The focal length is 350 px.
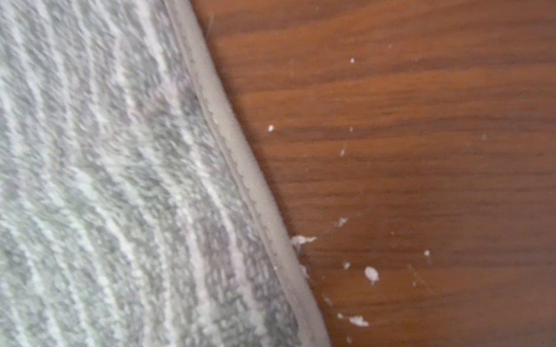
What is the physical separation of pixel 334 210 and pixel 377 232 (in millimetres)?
15

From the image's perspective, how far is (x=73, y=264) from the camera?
11.1 cm

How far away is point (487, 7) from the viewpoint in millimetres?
103

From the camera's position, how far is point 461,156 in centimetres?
10.5

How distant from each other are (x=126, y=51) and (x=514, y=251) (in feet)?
0.437

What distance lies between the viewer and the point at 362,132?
0.365ft

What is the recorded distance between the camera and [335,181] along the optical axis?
0.113m

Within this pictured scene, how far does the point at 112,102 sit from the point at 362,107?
0.079 metres

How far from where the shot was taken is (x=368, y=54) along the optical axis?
111mm

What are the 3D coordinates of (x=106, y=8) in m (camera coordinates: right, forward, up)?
(-0.054, 0.117, 0.049)

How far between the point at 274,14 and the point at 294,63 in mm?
17

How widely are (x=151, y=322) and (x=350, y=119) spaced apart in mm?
85

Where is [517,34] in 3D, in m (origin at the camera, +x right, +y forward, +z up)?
(0.071, 0.101, 0.038)

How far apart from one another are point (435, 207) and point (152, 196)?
8.8cm

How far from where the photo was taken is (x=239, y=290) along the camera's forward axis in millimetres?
110

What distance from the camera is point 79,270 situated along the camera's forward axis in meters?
0.110

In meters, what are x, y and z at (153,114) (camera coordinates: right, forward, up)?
(-0.039, 0.113, 0.017)

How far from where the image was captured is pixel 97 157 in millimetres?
113
